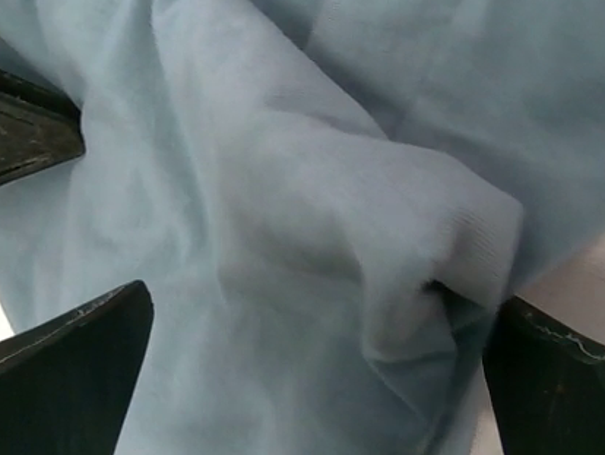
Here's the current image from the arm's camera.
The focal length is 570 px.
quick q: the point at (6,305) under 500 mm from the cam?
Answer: yep
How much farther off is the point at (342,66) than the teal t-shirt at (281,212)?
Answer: 29 mm
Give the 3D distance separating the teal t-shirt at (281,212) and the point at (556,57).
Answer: 66 mm
